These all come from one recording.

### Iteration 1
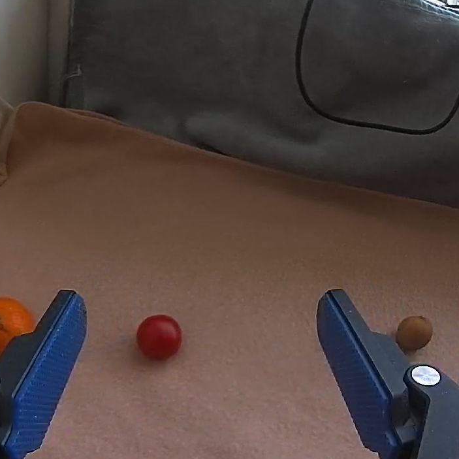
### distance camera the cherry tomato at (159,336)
20.3 cm

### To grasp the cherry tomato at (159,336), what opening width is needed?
2.5 cm


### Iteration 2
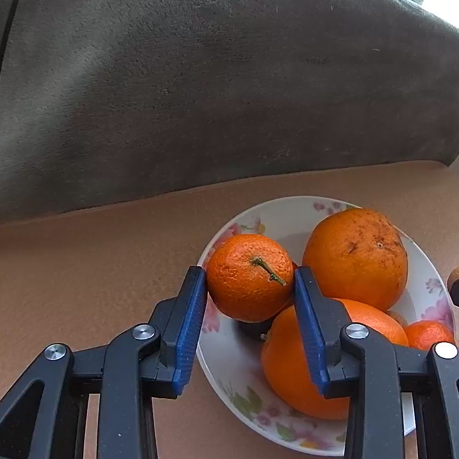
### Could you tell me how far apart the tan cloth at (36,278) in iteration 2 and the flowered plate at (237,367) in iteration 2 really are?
14.3 cm

